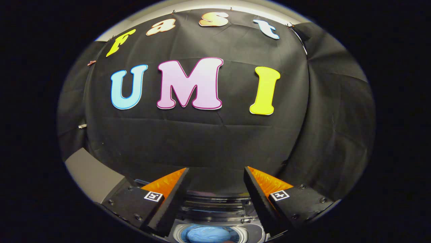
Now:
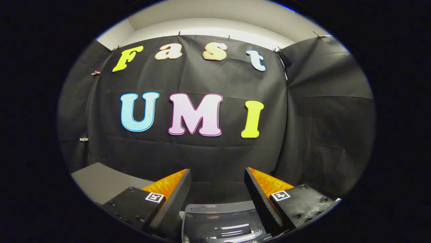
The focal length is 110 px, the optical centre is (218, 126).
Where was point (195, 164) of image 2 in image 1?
[190, 146]
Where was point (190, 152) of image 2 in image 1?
[183, 130]
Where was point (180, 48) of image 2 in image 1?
[174, 21]
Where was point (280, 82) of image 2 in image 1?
[299, 53]
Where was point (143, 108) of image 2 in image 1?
[131, 83]
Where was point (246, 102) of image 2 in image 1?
[256, 68]
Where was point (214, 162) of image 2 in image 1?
[213, 144]
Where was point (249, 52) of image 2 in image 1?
[256, 21]
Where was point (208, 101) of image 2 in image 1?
[204, 66]
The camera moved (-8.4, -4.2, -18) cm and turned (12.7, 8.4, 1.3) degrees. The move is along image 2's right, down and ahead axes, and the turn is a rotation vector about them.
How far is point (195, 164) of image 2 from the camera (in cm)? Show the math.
Same point in image 1: (190, 146)
Lens distortion: too large to triangulate
Depth ≈ 71.4 cm
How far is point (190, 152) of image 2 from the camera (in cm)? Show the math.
Same point in image 1: (183, 130)
Lens distortion: too large to triangulate
Depth ≈ 70.6 cm
